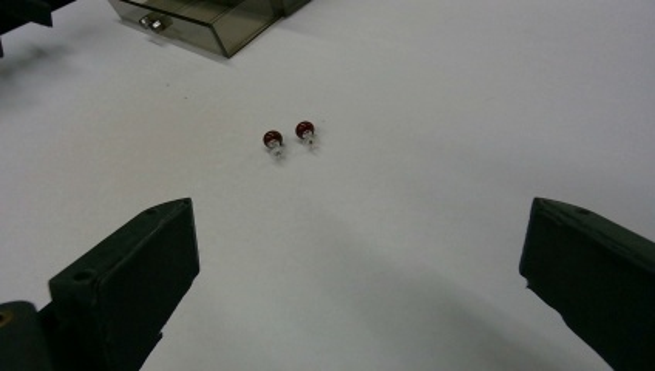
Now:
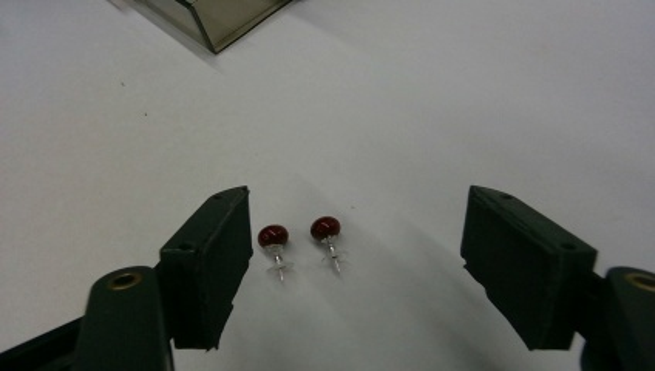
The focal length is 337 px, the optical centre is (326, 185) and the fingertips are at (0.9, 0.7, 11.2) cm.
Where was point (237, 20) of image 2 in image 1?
[242, 35]
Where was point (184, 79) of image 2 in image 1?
[209, 76]
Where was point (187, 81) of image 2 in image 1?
[211, 76]
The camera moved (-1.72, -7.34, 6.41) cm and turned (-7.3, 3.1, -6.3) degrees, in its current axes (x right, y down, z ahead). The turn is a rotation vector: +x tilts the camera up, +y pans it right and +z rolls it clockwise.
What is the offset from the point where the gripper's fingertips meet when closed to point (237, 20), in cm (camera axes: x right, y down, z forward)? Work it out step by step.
Match in image 1: (242, 35)
Lens distortion: small
With the camera's turn undone = (242, 35) rotated by (7.3, -3.1, 6.3) degrees = (237, -33)
Shift in y = -33 − 20 = -53 px
Pixels from centre = -33 − 185 = -218 px
Depth = (focal length × move down − pixels from centre × move ahead) ÷ shift = (337 × (-7.34) − (-218) × 6.41) ÷ (-53) = (-2473.58 − (-1397.38)) ÷ (-53) = -1076.2 ÷ (-53) = 20.3 cm
Right of the camera = (x − centre x) × depth ÷ focal length = (237 − 326) × 20.3 ÷ 337 = -5.4 cm
Down from the camera = (y − centre y) × depth ÷ focal length = (20 − 185) × 20.3 ÷ 337 = -9.9 cm
Offset = (right, down, depth) − fingertips = (-5.4, -9.9, 20.3) − (0.9, 0.7, 11.2) = (-6.3, -10.6, 9.1) cm
Would closing now pinch that exact spot? no
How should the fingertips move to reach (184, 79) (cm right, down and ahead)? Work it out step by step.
Match in image 1: (209, 76)
Lens distortion: small
With the camera's turn undone = (209, 76) rotated by (7.3, -3.1, 6.3) degrees = (197, 9)
Shift in y = 9 − 79 = -70 px
Pixels from centre = 9 − 185 = -176 px
Depth = (focal length × move down − pixels from centre × move ahead) ÷ shift = (337 × (-7.34) − (-176) × 6.41) ÷ (-70) = (-2473.58 − (-1128.16)) ÷ (-70) = -1345.42 ÷ (-70) = 19.2 cm
Right of the camera = (x − centre x) × depth ÷ focal length = (184 − 326) × 19.2 ÷ 337 = -8.1 cm
Down from the camera = (y − centre y) × depth ÷ focal length = (79 − 185) × 19.2 ÷ 337 = -6.0 cm
Offset = (right, down, depth) − fingertips = (-8.1, -6.0, 19.2) − (0.9, 0.7, 11.2) = (-9.0, -6.7, 8.0) cm
Would closing now pinch that exact spot? no
